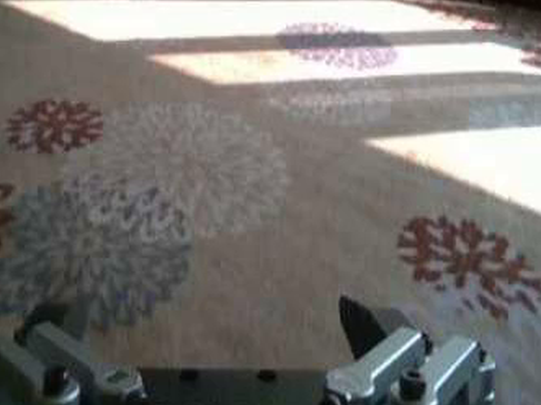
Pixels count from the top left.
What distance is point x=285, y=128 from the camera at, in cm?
120.0cm
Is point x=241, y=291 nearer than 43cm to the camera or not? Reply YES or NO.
NO
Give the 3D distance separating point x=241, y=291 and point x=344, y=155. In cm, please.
43.1cm
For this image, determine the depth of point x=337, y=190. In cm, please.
103.8cm
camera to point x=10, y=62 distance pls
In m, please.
1.290m
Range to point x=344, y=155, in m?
1.137m
